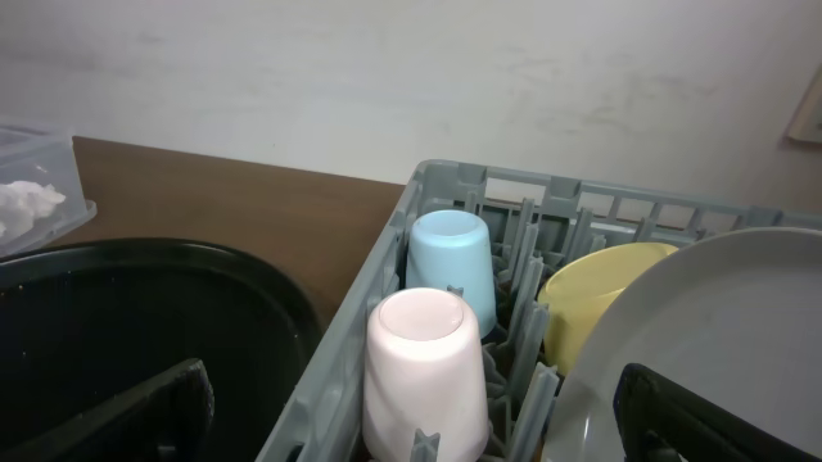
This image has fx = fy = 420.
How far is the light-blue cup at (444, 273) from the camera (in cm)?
30.8
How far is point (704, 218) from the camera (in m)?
0.423
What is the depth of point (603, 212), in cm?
45.4
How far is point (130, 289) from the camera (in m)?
0.373
